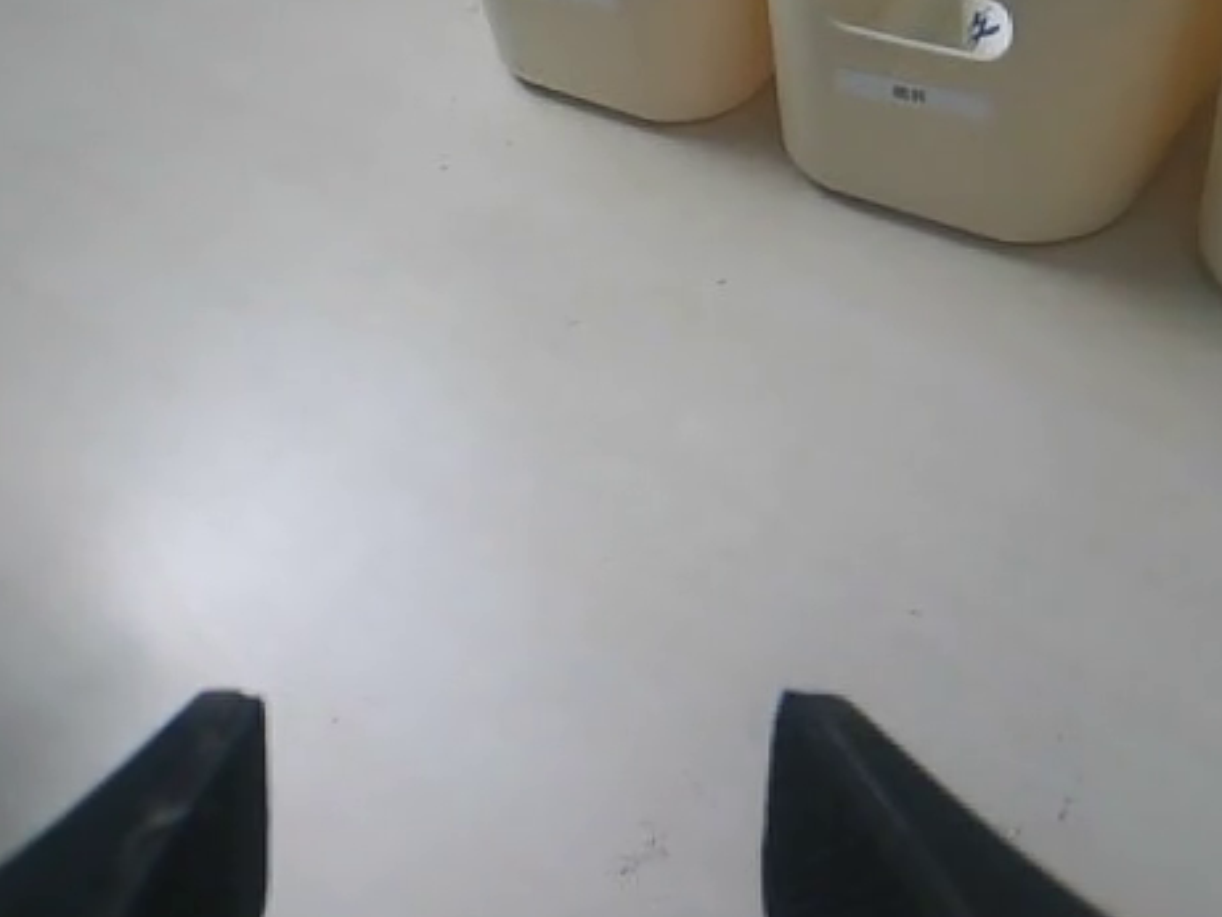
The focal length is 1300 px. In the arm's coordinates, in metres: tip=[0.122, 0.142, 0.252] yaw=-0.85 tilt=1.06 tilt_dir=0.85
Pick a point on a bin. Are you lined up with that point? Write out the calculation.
Bin: pixel (937, 104)
Going straight down, the gripper lands: below the image
Offset right in the image ≈ 0.115 m
Offset up in the image ≈ 0.367 m
Image right, in the arm's axes = (cos(yaw), sin(yaw)) = (cos(-0.85), sin(-0.85)) = (0.660, -0.751)
Image up, in the arm's axes = (-sin(yaw), cos(yaw)) = (0.751, 0.660)
Move = offset right × image right + offset up × image up = 0.115 × (0.660, -0.751) + 0.367 × (0.751, 0.660) = (0.352, 0.156) m
Goal = tip + move = (0.122, 0.142) + (0.352, 0.156) = (0.474, 0.298) m
Distance to move = √(0.352² + 0.156²) = 0.385 m
Lined up (within 0.02 m)? 0.385 ≥ 0.02, so no
